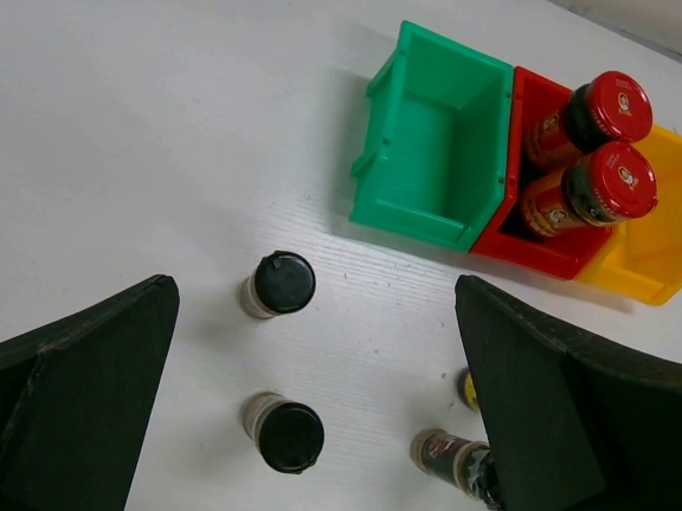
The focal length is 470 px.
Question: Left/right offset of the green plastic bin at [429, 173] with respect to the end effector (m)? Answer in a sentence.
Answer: The side offset from the fingertips to the green plastic bin at [429, 173] works out to 0.104 m right.

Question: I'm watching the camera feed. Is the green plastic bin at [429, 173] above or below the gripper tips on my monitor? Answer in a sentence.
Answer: In the picture, the green plastic bin at [429, 173] is above the gripper tips.

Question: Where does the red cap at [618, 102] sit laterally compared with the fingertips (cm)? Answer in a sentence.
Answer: The left-right offset of the red cap at [618, 102] with respect to the end effector is 24.5 cm right.

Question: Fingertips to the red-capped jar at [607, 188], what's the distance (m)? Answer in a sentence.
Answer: The separation between the fingertips and the red-capped jar at [607, 188] measures 0.306 m.

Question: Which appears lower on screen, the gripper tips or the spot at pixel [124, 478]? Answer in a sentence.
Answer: The spot at pixel [124, 478] is lower in the camera image.

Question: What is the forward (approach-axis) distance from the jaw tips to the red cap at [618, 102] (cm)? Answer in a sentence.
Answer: The forward distance from the fingertips along the tool axis to the red cap at [618, 102] is 24.5 cm.

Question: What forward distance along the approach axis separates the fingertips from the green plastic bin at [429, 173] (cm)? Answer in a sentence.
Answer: Along the gripper's pointing direction, the green plastic bin at [429, 173] lies ahead of the fingertips by 26.3 cm.

